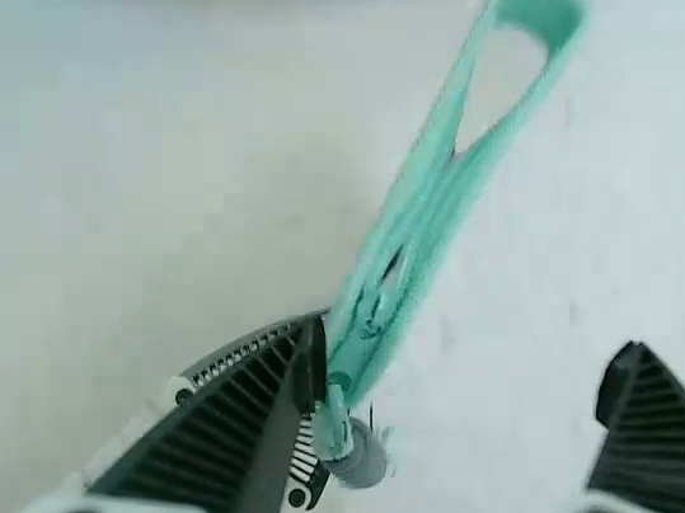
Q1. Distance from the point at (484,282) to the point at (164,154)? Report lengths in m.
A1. About 0.233 m

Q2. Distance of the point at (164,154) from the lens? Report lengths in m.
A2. About 0.400 m

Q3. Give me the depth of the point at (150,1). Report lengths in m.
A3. About 0.442 m

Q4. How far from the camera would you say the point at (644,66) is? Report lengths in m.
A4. About 0.357 m

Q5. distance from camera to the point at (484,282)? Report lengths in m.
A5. About 0.335 m

